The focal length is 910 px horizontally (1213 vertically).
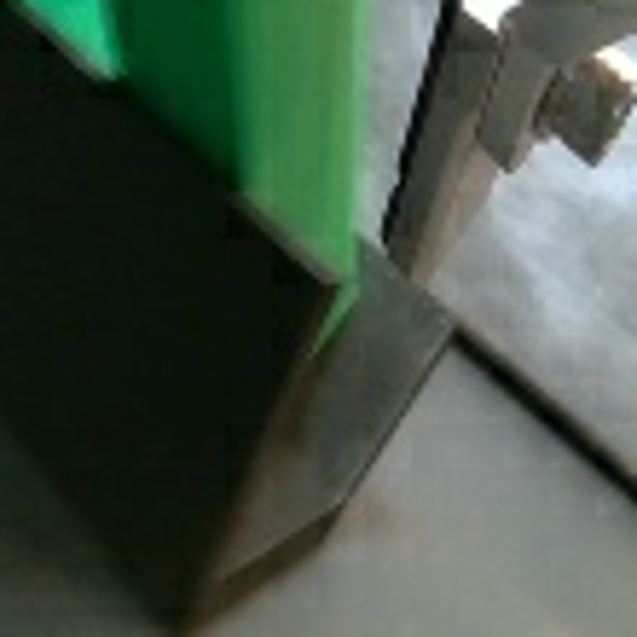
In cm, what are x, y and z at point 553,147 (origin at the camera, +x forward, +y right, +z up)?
(39.5, 9.6, 5.4)

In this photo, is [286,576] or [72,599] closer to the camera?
[72,599]

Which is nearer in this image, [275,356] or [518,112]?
[518,112]

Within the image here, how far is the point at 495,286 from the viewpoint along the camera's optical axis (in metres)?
0.368

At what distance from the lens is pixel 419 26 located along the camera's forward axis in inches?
16.68

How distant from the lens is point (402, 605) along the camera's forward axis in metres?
0.191

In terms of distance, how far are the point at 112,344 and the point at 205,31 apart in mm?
45

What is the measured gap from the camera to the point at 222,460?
0.136m

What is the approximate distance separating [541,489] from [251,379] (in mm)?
180

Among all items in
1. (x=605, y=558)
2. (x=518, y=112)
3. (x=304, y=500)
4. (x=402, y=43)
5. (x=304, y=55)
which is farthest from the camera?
(x=402, y=43)

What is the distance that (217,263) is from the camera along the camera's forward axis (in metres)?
0.135

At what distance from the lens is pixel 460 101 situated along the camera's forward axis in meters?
0.109

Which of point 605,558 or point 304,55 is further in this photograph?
point 605,558

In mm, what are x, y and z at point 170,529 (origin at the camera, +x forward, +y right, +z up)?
(141, -23, -24)

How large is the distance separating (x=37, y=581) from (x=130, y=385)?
0.026m

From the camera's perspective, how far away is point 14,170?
0.150 metres

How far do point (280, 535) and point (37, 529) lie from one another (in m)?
0.045

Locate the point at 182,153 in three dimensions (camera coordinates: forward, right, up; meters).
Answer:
(0.137, -0.021, 0.019)

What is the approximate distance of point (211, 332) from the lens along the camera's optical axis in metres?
0.136

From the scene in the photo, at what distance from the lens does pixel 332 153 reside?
5.99 inches

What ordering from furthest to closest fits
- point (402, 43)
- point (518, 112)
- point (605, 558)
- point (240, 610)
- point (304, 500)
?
point (402, 43) → point (605, 558) → point (304, 500) → point (240, 610) → point (518, 112)

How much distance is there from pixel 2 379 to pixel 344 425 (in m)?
0.074

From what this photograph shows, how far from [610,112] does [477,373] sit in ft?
0.827
